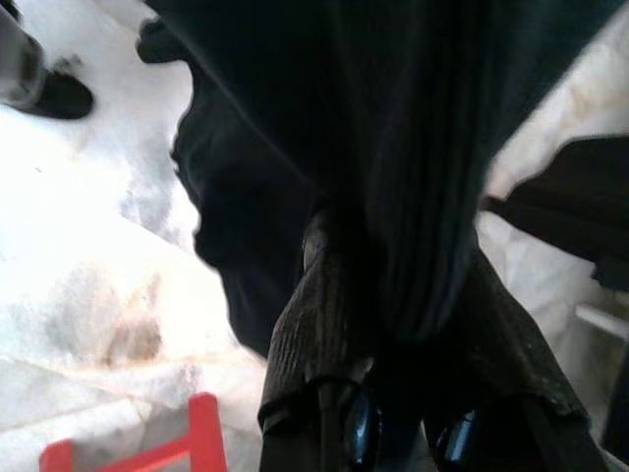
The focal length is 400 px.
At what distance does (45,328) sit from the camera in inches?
27.72

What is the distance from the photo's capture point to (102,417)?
80.5 centimetres

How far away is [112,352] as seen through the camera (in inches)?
30.58

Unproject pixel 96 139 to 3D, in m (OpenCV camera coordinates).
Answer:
(-0.366, -0.153, 0.656)

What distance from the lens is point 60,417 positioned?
76.6 cm

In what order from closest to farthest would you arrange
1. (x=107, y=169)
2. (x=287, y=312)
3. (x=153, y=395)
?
1. (x=287, y=312)
2. (x=107, y=169)
3. (x=153, y=395)

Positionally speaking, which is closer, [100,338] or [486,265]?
[486,265]

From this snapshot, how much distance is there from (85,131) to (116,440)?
0.638 m

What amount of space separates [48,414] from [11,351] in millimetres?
160

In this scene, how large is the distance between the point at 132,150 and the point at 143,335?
36.9 cm

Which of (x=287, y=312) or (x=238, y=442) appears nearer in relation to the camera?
(x=287, y=312)

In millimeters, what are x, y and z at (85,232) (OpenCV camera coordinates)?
(-406, 3, 693)

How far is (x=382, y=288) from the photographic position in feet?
0.201

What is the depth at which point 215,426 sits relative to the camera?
2.407 ft

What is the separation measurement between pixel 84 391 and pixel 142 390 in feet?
0.361

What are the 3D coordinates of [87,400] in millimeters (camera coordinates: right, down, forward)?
(-455, 339, 781)

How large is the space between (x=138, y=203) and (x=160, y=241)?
84mm

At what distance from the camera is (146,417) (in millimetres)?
848

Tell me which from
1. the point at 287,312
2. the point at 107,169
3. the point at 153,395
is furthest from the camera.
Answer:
the point at 153,395

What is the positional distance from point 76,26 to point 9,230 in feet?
1.112

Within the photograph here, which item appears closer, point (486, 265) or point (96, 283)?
point (486, 265)

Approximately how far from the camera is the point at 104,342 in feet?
2.506

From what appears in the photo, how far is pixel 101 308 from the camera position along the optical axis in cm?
74.2
